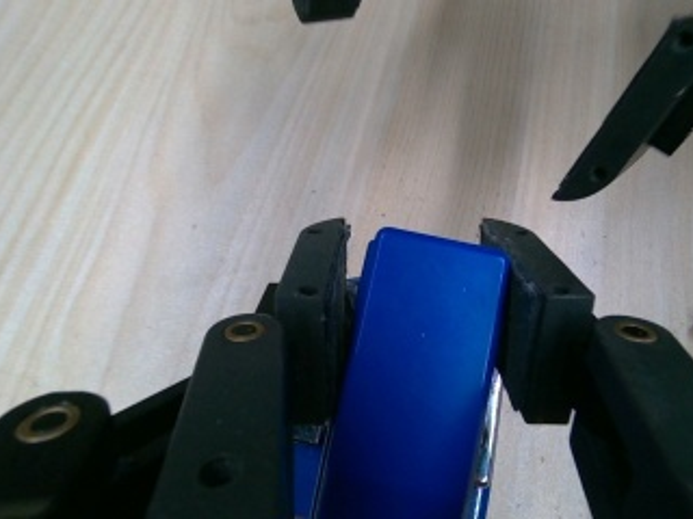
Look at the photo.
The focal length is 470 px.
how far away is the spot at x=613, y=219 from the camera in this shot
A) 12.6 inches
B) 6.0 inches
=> B
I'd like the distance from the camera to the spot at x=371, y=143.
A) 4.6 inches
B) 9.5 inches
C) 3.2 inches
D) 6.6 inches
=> D
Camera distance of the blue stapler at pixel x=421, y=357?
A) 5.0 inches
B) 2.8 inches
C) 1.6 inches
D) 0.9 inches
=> B
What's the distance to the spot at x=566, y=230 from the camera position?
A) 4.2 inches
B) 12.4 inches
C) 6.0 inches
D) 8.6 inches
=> C
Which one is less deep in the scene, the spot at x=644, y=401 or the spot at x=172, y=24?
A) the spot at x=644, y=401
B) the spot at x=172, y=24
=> A
